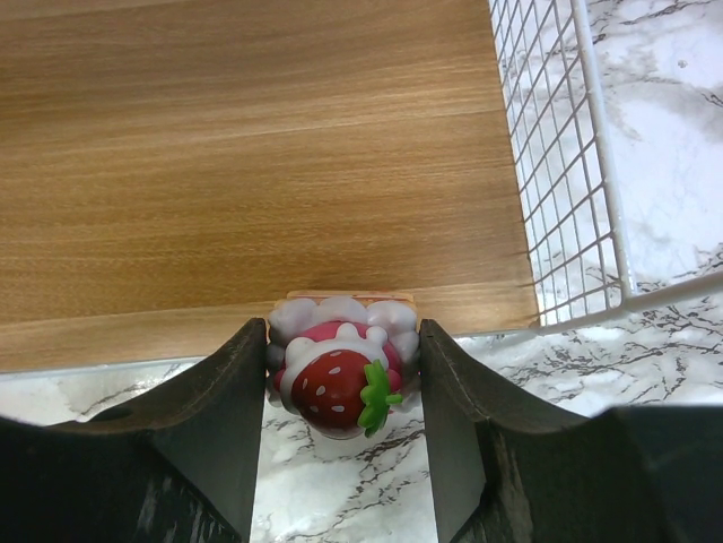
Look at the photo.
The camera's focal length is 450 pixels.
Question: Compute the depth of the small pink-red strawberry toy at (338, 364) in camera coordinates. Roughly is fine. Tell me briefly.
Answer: Looks like 12 cm.

